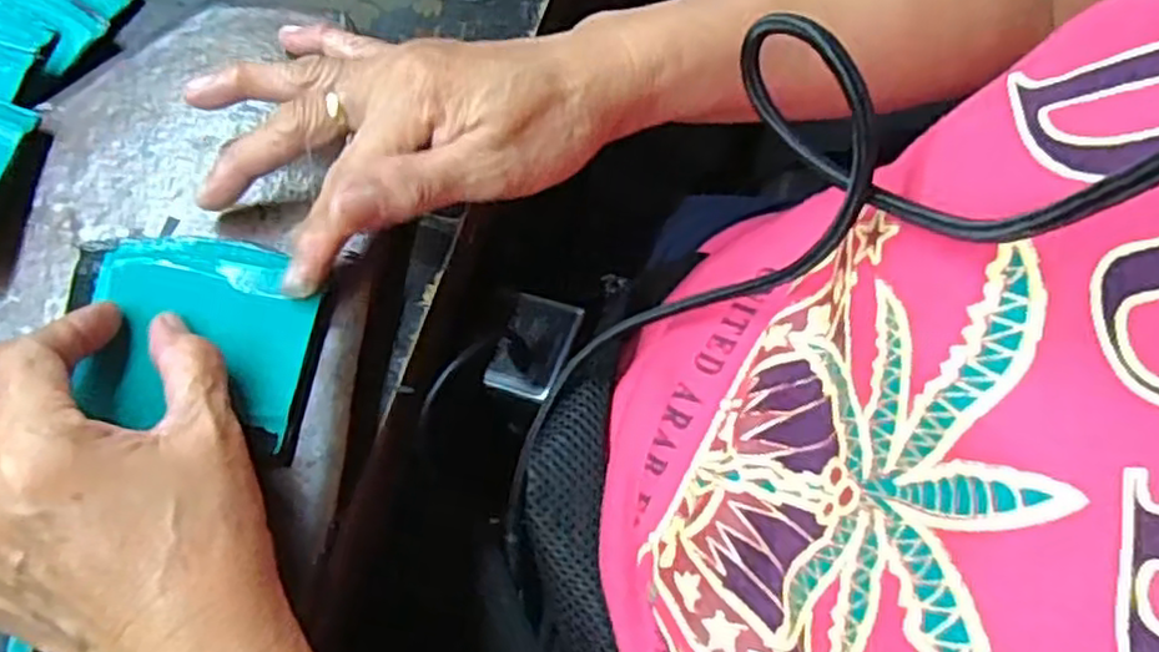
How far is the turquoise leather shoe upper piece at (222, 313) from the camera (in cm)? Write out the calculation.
Endpoints: (71, 303), (321, 303)
Physical span: about 9.2 cm
Span in pixels = 321 - 71 = 250 px
Focal length: about 830 px
Distance = focal length * physical span / span in pixels = 830 * 9.2 / 250 = 30.5 cm
